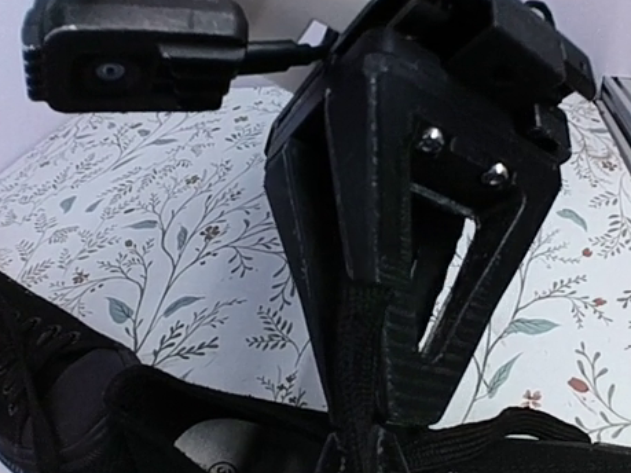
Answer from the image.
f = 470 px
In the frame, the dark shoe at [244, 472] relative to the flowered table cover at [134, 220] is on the right.
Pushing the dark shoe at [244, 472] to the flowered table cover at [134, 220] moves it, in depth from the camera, farther
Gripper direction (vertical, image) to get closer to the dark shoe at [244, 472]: down.
